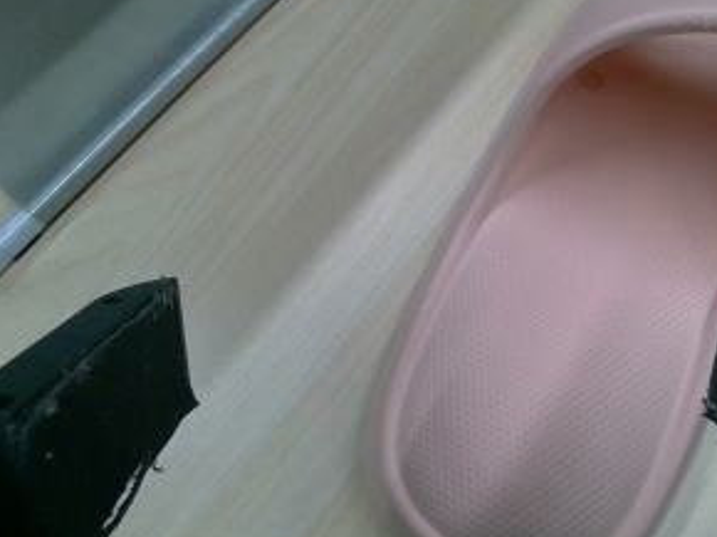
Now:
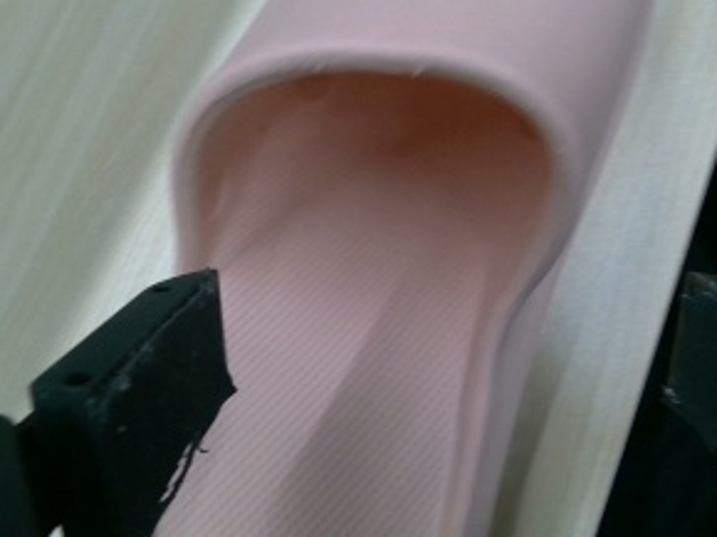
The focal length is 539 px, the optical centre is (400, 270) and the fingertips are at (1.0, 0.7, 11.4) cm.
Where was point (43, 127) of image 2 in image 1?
[346, 76]
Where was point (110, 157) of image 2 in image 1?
[397, 107]
